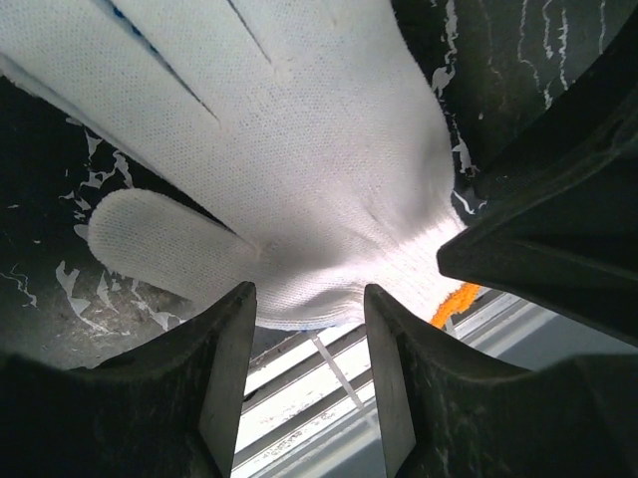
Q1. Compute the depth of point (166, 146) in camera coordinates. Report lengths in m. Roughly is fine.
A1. 0.14 m.

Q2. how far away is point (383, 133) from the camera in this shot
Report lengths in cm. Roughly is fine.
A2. 16 cm.

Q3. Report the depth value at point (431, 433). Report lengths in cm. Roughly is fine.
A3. 7 cm.

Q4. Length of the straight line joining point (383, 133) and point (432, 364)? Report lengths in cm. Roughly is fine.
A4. 11 cm.

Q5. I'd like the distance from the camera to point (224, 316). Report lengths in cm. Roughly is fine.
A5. 11 cm.

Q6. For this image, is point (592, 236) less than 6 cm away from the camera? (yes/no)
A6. No.

